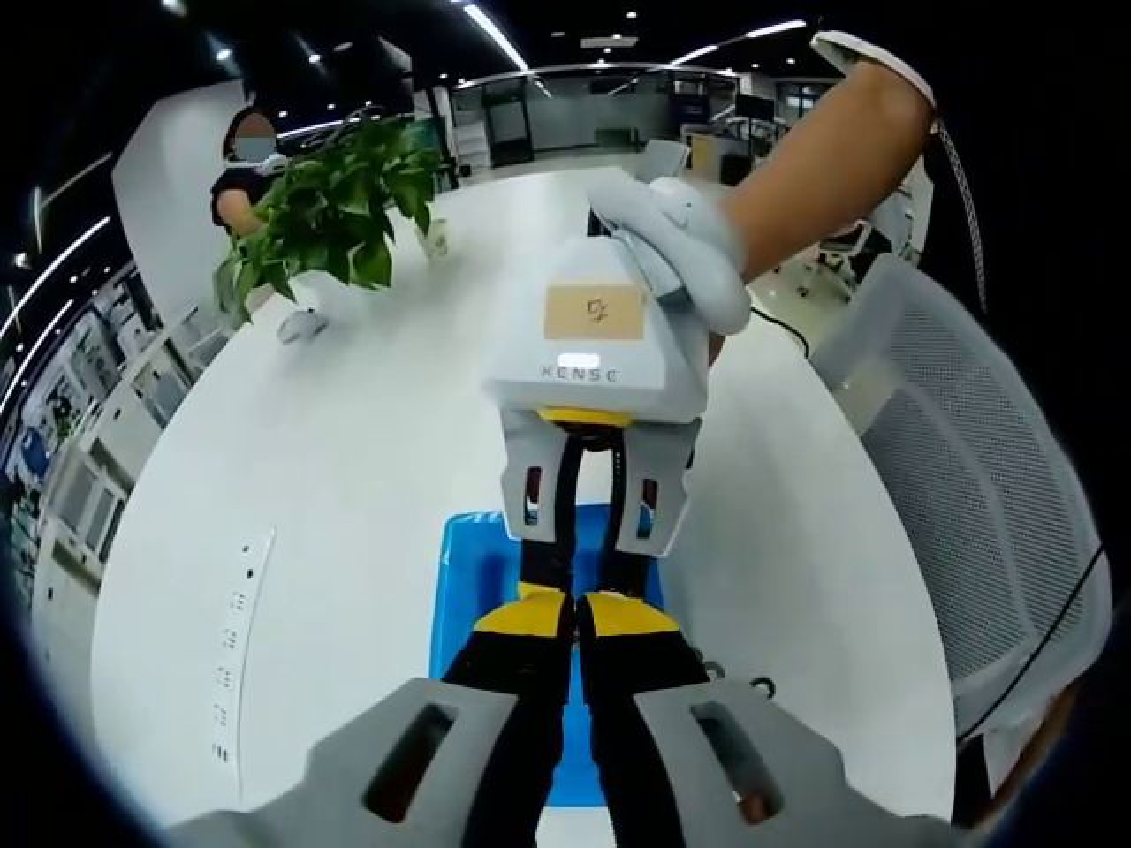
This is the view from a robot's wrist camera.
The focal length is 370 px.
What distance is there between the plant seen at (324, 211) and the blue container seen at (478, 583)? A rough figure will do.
0.48 m.
